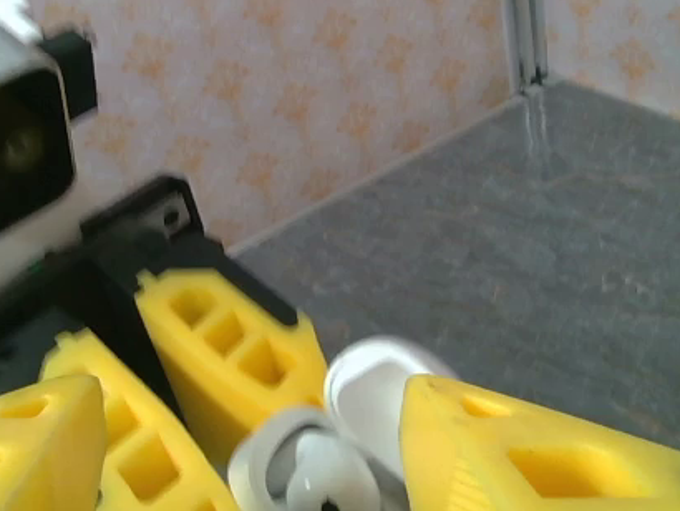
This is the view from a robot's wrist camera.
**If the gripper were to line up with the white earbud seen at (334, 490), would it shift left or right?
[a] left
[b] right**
b

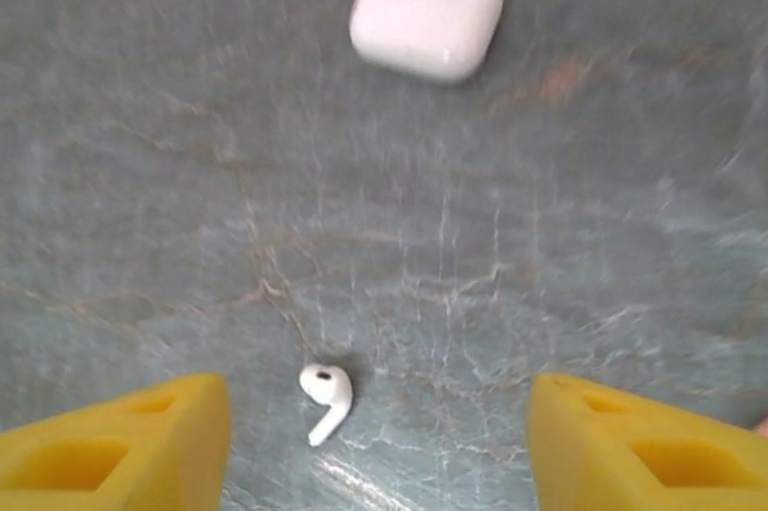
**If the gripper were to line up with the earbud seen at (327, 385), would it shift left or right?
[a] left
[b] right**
a

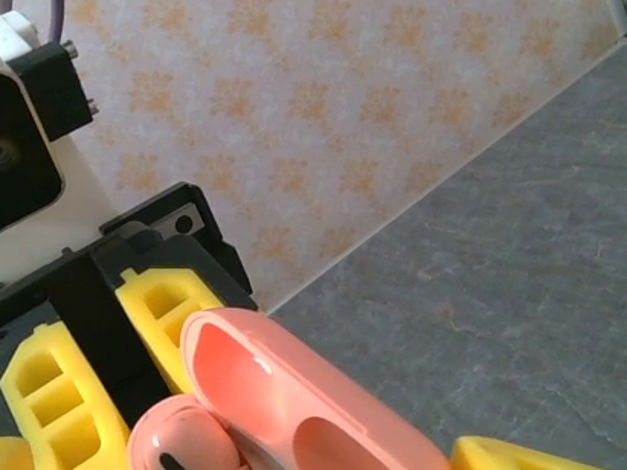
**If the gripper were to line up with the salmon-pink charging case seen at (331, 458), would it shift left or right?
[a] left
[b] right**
b

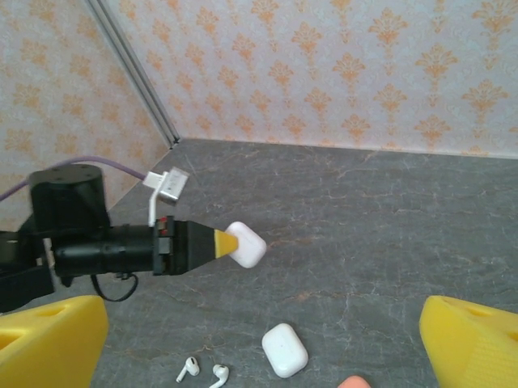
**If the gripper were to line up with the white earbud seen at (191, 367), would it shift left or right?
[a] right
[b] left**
b

